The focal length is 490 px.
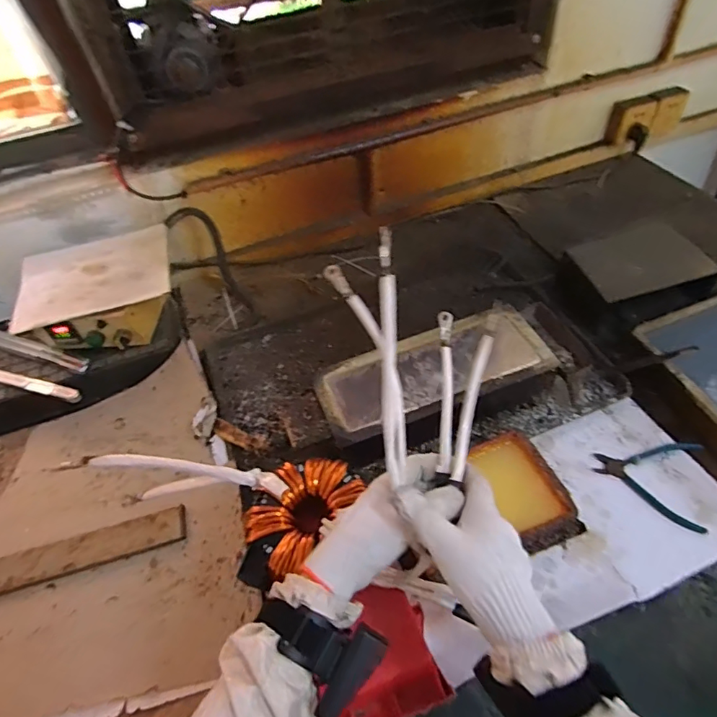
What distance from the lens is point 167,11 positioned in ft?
2.79

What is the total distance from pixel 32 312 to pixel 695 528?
1.04m

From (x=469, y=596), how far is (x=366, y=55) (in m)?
0.88

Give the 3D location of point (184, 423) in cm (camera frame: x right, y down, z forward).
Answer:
(-28.9, 10.7, 82.1)

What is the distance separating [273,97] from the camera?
901 millimetres

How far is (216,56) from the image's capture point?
2.872ft

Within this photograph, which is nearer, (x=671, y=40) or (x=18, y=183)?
(x=18, y=183)

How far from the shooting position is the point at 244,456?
757mm

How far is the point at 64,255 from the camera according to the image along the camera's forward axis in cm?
92.5

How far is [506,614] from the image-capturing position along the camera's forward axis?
339 millimetres

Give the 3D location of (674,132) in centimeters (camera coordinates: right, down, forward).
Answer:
(78.8, -56.5, 123.6)

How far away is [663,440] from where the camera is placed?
0.71m

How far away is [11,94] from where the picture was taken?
2.724ft

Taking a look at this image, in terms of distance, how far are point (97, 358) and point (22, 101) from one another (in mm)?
451

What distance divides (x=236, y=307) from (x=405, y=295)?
343 mm

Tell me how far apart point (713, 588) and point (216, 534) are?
142.8 centimetres

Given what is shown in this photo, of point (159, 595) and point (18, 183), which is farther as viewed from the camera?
point (18, 183)

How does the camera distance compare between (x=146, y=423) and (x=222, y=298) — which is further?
(x=222, y=298)

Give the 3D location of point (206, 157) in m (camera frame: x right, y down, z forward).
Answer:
(-0.288, -0.381, 0.939)

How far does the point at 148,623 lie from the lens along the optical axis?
0.65m

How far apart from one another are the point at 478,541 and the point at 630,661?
132.9 cm

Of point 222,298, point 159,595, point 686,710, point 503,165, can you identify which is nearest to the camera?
point 159,595

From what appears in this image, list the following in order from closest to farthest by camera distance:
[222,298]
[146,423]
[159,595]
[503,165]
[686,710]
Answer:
[159,595]
[146,423]
[222,298]
[503,165]
[686,710]
